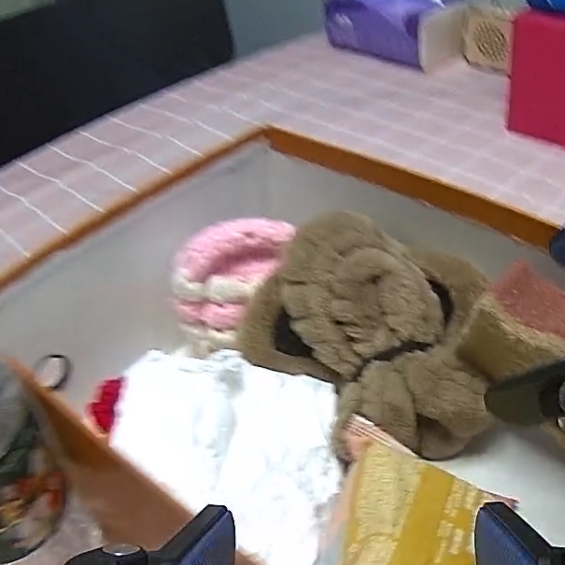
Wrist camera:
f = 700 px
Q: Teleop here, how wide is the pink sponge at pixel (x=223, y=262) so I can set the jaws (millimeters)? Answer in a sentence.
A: A grasp on the pink sponge at pixel (x=223, y=262) requires a jaw opening of about 46 mm.
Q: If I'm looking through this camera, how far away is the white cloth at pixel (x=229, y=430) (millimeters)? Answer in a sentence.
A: The depth of the white cloth at pixel (x=229, y=430) is 304 mm.
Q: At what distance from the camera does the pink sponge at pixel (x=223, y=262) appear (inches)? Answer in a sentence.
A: The distance between the lens and the pink sponge at pixel (x=223, y=262) is 14 in.
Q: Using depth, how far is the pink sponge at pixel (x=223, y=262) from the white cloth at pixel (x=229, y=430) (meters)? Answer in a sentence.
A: The direct distance between the pink sponge at pixel (x=223, y=262) and the white cloth at pixel (x=229, y=430) works out to 0.10 m.
